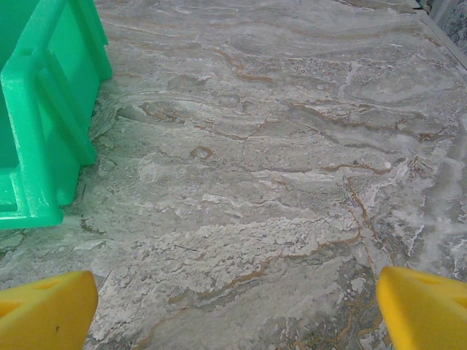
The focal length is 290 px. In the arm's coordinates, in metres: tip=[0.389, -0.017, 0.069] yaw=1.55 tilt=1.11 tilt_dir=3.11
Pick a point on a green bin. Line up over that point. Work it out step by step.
Green bin: at (54, 61)
Going straight down, the gripper lands at: (236, 318)
Gap right in the image ~ -0.085 m
Gap up in the image ~ 0.095 m
Image right, in the arm's axes = (cos(yaw), sin(yaw)) = (cos(1.55), sin(1.55)) = (0.021, 1.000)
Image up, in the arm's axes = (-sin(yaw), cos(yaw)) = (-1.000, 0.021)
Move = gap right * image right + gap up * image up = -0.085 * (0.021, 1.000) + 0.095 * (-1.000, 0.021) = (-0.097, -0.083) m
Goal = tip + move = (0.389, -0.017) + (-0.097, -0.083) = (0.292, -0.100) m
Length of the move = sqrt((-0.097)**2 + (-0.083)**2) = 0.128 m
Already lined up (within 0.02 m)? 0.128 >= 0.02, so no
